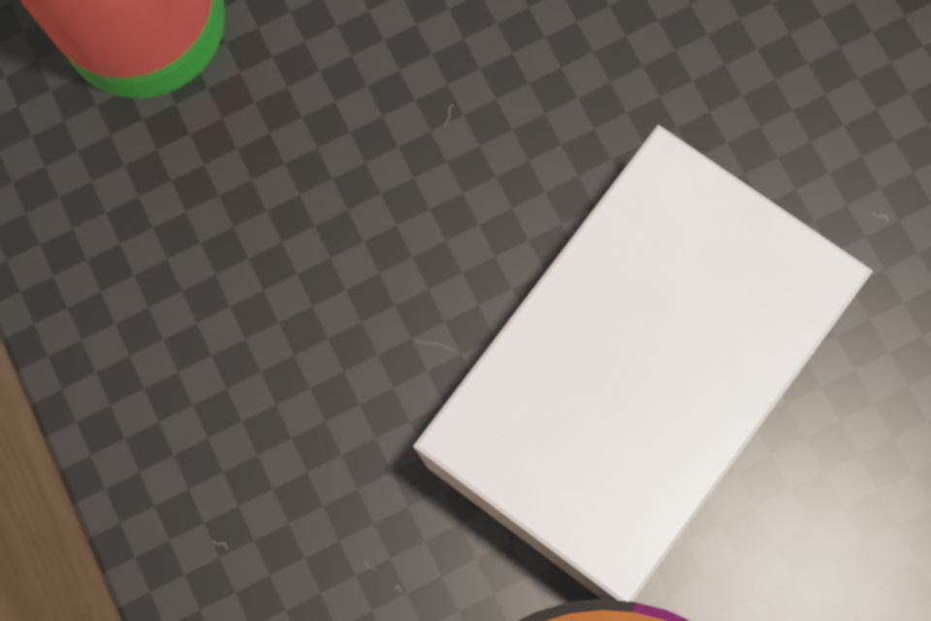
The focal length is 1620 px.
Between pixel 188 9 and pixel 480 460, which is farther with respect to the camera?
pixel 188 9

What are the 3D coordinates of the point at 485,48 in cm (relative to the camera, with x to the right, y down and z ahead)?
(0.5, -6.9, 42.3)

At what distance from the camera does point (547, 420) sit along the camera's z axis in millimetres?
360

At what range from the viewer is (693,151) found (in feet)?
1.222

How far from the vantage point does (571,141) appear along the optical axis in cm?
41.6

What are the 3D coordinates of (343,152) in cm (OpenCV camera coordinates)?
(-3.2, -4.1, 41.9)

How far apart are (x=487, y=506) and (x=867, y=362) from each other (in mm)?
103

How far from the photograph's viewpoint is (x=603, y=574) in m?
0.352

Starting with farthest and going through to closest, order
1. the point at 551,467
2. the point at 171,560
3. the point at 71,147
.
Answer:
the point at 71,147 → the point at 171,560 → the point at 551,467

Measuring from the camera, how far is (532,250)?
410mm

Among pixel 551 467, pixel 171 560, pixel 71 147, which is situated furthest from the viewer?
pixel 71 147

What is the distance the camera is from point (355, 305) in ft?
1.344

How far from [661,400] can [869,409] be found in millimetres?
66

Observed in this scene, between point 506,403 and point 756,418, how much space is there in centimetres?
5.5

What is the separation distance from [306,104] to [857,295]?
14.9cm

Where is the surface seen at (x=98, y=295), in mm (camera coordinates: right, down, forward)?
(-94, -4, 415)

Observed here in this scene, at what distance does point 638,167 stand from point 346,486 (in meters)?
0.106

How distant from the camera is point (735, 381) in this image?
36.0cm

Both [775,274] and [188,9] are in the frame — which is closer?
[775,274]

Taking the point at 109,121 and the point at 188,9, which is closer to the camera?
the point at 188,9

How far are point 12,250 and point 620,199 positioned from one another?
160 mm

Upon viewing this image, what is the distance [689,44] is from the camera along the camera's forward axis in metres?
0.420

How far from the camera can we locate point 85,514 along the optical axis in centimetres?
40.2
